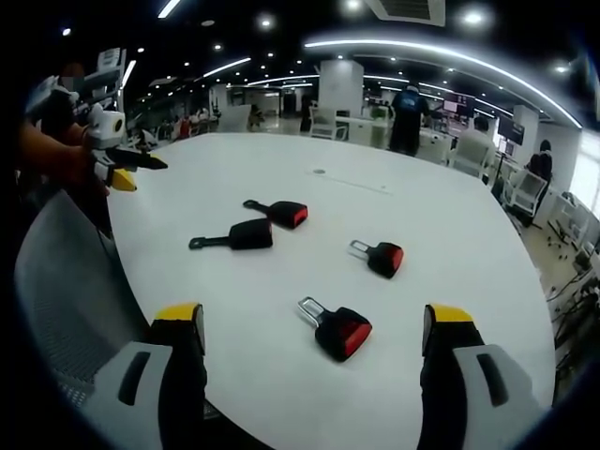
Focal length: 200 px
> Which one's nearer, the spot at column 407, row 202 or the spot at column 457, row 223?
the spot at column 457, row 223
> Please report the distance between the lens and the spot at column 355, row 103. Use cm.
around 436.3 centimeters
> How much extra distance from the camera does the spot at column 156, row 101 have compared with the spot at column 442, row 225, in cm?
around 356.1 centimeters
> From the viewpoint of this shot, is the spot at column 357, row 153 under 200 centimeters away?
yes
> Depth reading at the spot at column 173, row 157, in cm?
around 107.7 centimeters
